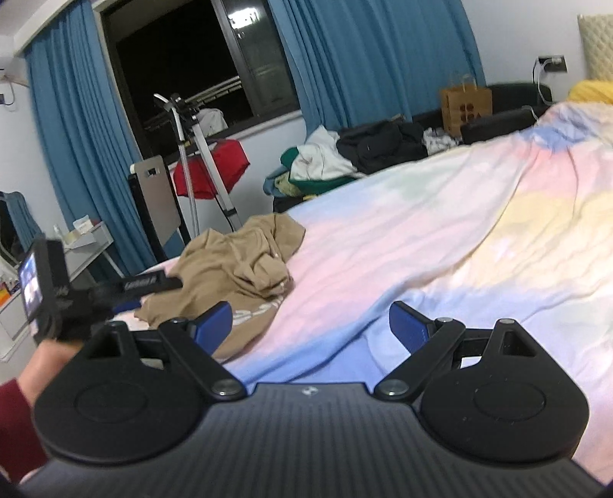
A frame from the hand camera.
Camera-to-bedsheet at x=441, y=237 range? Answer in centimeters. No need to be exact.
around 39cm
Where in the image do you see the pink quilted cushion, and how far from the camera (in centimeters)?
not found
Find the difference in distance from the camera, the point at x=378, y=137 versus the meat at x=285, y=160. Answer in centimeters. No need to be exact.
meat not visible
